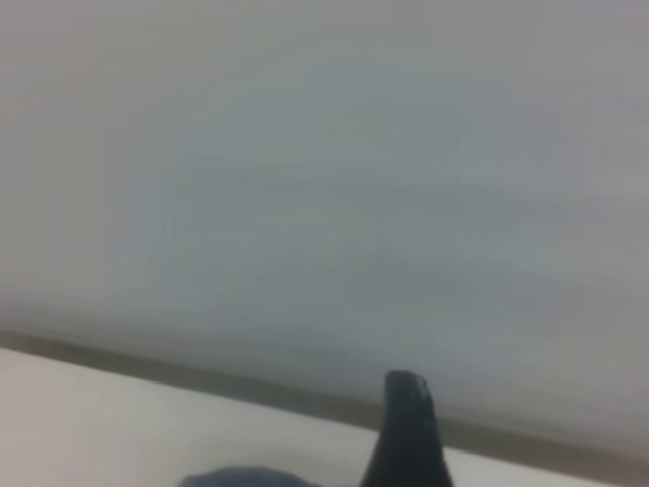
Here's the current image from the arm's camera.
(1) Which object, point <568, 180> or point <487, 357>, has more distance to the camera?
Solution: point <487, 357>
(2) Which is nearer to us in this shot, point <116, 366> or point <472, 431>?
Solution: point <472, 431>
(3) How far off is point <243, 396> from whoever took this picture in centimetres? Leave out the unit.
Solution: 76.5
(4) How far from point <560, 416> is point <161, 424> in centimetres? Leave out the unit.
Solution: 44.0
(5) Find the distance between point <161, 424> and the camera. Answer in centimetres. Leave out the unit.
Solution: 71.2
